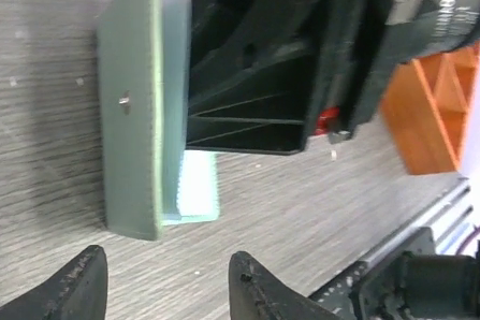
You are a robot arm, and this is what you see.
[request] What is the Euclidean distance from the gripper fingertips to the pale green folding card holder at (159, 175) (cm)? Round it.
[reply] 4
